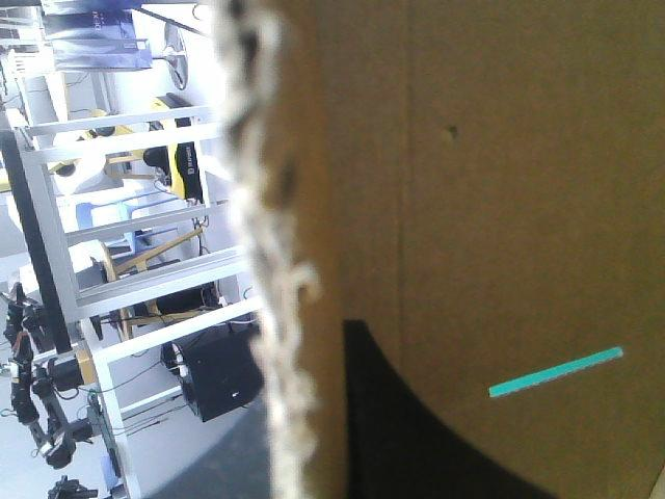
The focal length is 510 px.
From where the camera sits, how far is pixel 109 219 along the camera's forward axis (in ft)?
11.365

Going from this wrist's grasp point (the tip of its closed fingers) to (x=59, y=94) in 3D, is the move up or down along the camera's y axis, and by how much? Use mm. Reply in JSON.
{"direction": "up", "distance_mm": 838}

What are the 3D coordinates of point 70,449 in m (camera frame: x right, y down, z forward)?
(-0.950, 0.833, 1.914)

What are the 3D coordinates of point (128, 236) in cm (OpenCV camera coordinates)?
(-134.0, 8.4, 346.7)

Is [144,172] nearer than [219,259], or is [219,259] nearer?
[219,259]

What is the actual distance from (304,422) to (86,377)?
197.5cm

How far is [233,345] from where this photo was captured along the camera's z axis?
2.377 m

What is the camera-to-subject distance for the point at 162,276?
2.086m

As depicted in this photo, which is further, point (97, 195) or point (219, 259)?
point (97, 195)

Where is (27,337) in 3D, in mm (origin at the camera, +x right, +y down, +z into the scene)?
(-1095, 414, 1894)

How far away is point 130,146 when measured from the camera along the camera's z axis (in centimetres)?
171.1

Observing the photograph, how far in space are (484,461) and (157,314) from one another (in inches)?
135.84

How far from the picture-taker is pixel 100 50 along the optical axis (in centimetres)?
194.3

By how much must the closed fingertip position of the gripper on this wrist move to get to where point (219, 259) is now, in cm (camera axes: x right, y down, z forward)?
(-48.9, 12.8, 219.6)

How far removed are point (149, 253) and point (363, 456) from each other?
11.407ft

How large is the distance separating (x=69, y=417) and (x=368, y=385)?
235.3cm

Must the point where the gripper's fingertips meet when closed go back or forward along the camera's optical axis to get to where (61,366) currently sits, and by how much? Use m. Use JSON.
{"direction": "forward", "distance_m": 1.648}

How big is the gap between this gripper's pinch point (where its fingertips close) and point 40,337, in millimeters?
2134

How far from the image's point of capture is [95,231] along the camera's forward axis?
2483 mm

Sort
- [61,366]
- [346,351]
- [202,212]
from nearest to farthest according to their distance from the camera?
[346,351], [61,366], [202,212]

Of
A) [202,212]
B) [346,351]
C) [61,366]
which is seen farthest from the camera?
[202,212]

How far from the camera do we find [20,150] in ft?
4.960

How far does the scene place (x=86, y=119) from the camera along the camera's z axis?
2.385 meters

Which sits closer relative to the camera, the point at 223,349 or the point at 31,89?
the point at 223,349

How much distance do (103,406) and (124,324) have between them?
1.405 metres

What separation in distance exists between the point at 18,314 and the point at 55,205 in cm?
72.6

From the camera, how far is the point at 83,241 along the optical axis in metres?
2.447
